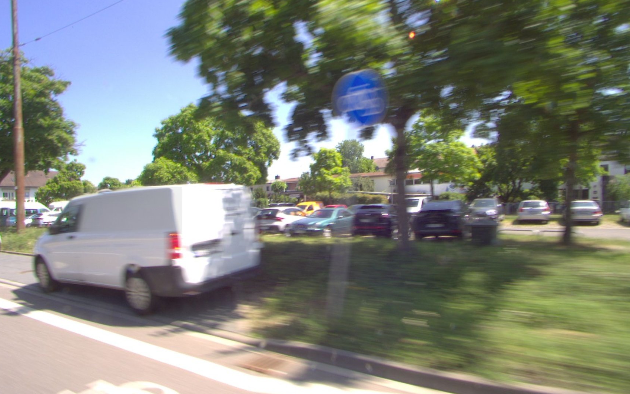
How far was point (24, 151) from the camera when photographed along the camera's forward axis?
608 inches

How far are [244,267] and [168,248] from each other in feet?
4.60

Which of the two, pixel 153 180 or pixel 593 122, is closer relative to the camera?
pixel 593 122

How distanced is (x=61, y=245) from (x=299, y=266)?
436 cm

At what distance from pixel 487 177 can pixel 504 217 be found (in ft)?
51.3

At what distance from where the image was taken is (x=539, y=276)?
16.4 ft

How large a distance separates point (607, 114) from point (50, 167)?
2580 cm

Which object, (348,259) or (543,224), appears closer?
(348,259)

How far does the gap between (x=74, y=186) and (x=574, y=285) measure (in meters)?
72.5

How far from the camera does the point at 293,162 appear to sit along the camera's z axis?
9470 mm

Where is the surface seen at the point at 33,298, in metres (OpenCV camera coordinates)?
(-5.25, 1.82, 6.74)

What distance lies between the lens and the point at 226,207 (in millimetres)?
5861

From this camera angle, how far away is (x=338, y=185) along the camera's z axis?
34.2 m

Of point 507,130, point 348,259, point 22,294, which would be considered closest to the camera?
point 348,259

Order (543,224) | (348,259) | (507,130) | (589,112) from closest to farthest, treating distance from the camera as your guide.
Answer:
(348,259) < (589,112) < (507,130) < (543,224)

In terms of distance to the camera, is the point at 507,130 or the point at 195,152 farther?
the point at 195,152

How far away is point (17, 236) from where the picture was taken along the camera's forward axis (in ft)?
48.7

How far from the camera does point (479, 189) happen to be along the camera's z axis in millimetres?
45671

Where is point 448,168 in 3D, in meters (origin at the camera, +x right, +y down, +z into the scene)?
(11.31, -2.33, 30.91)

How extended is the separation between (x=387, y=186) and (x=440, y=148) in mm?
43295

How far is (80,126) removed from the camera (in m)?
17.9

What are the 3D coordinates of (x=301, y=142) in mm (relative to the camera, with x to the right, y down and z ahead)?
(-354, -1320, 9329)

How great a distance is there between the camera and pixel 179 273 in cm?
500
